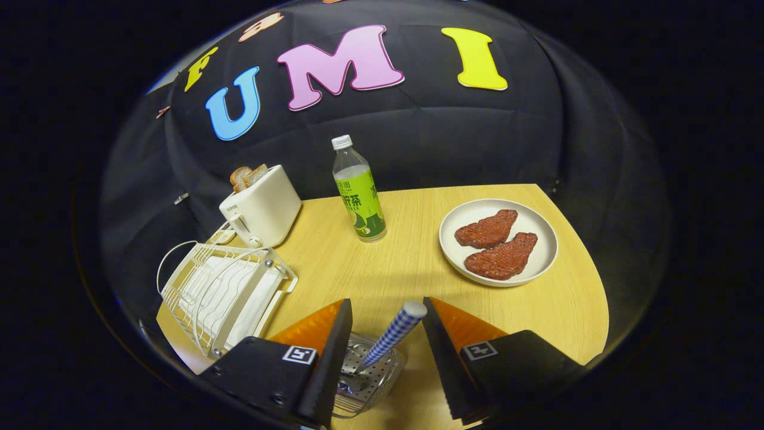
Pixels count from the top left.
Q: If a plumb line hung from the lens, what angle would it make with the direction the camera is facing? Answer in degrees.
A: 55
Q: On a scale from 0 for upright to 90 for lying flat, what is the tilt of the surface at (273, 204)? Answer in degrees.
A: 0
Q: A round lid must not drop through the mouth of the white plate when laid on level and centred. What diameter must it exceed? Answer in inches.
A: 8
